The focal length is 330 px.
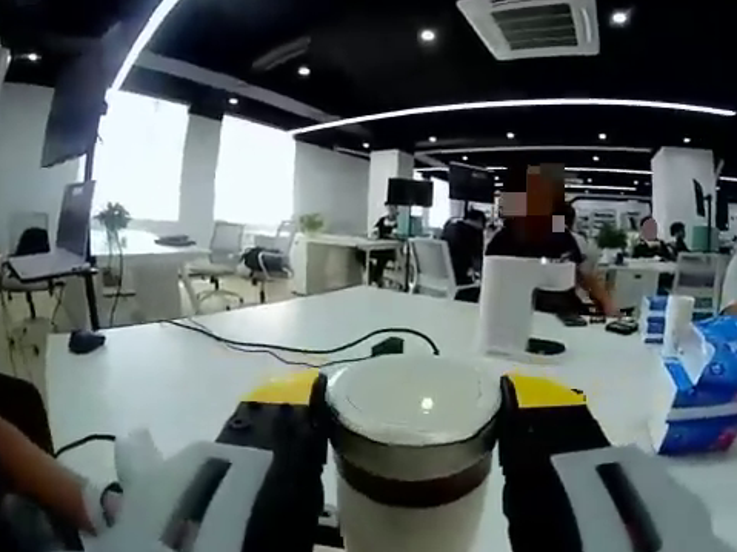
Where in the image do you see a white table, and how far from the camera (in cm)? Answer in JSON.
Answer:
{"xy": [193, 388], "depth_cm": 45.3}

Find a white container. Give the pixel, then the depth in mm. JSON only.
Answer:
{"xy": [516, 306], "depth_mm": 632}

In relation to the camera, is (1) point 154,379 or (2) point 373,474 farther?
(1) point 154,379

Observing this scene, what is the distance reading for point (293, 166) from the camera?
5840 mm

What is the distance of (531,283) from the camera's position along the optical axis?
60.9 centimetres

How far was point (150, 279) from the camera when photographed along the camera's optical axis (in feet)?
7.70

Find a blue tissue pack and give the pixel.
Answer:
[716,388]

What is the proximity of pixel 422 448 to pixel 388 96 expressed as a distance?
4909 millimetres

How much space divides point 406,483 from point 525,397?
0.04 metres

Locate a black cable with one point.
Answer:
[322, 351]

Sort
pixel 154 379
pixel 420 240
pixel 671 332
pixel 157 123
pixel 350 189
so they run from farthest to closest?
pixel 350 189, pixel 157 123, pixel 420 240, pixel 671 332, pixel 154 379

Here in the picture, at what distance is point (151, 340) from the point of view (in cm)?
59.2

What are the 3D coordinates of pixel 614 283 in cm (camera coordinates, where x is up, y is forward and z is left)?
(-14.8, 229.1, -216.8)

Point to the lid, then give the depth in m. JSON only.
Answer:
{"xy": [416, 414], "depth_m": 0.087}

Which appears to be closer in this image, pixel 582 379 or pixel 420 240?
pixel 582 379

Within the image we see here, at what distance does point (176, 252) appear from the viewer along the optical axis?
2.08 m

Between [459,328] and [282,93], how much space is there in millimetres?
4584

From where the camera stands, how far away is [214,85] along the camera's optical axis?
3.63 metres

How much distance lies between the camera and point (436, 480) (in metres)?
0.08

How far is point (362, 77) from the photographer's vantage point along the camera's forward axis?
3702 millimetres

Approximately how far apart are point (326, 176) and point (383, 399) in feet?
20.92

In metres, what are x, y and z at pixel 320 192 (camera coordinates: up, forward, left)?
(1.572, 6.052, 0.935)
